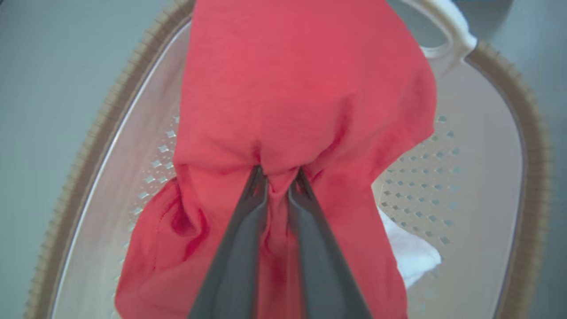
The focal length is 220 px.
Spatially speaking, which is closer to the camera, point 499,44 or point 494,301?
point 494,301

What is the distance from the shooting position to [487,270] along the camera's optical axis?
0.11 m

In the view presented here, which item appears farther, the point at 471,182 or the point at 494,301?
the point at 471,182

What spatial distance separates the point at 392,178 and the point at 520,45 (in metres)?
0.28

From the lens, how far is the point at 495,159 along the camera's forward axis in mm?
123

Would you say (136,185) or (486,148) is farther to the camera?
(136,185)

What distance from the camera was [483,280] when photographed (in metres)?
0.11

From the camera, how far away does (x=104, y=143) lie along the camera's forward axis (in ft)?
0.43

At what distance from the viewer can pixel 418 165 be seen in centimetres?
18.4

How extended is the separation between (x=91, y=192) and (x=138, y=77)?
0.08 meters

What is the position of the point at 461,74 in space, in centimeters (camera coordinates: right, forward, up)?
(10.7, 12.7, 4.7)

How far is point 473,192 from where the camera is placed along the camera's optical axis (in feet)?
0.44

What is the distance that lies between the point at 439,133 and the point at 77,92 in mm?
364

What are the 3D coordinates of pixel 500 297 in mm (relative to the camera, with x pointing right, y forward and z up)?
(111, 103, -75)

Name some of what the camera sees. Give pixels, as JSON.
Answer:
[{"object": "soft plain red fabric garment", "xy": [306, 88]}, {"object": "cream perforated plastic laundry basket", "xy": [531, 145]}]

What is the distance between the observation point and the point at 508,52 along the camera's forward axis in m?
0.28

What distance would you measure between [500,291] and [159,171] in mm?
236

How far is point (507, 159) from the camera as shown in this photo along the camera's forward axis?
11.7 centimetres
